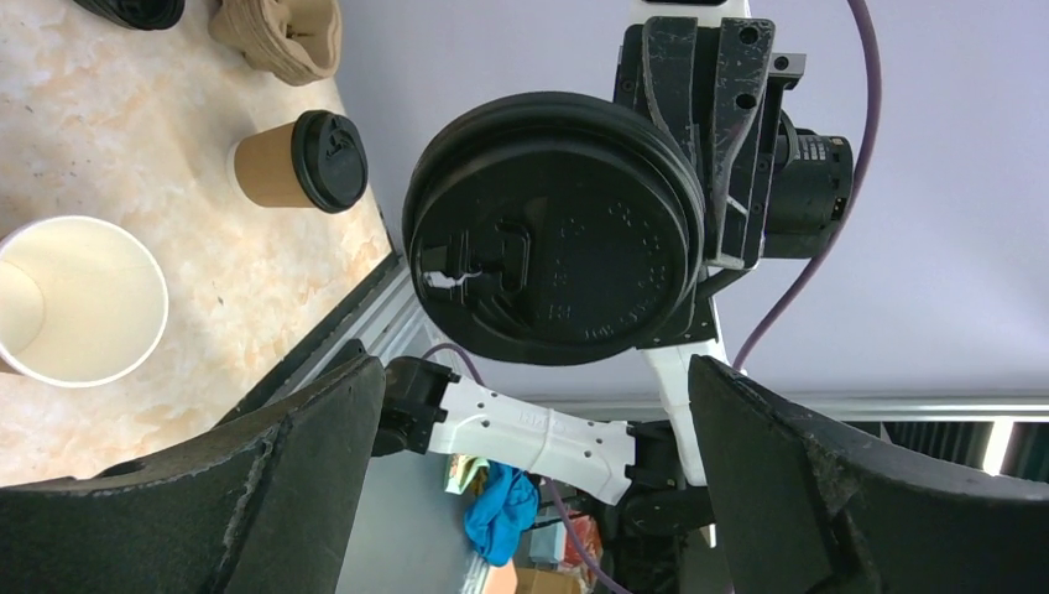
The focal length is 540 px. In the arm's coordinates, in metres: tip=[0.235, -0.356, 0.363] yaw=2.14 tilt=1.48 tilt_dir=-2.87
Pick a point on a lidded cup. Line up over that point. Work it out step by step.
Lidded cup: at (297, 161)
Spot straight below the gripper: left of the picture
Offset right in the picture ≈ 0.149 m
Offset up in the picture ≈ 0.230 m
Picture right, in the arm's axes = (cos(yaw), sin(yaw)) = (cos(2.14), sin(2.14)) = (-0.539, 0.842)
Picture up, in the arm's axes = (-sin(yaw), cos(yaw)) = (-0.842, -0.539)
Move = offset right × picture right + offset up × picture up = 0.149 × (-0.539, 0.842) + 0.230 × (-0.842, -0.539) = (-0.274, 0.001) m
New position = tip + move = (0.235, -0.356) + (-0.274, 0.001) = (-0.039, -0.355) m
Distance to move = √((-0.274)² + 0.001²) = 0.274 m
Lined up before moving (within 0.02 m)? 0.274 ≥ 0.02, so no
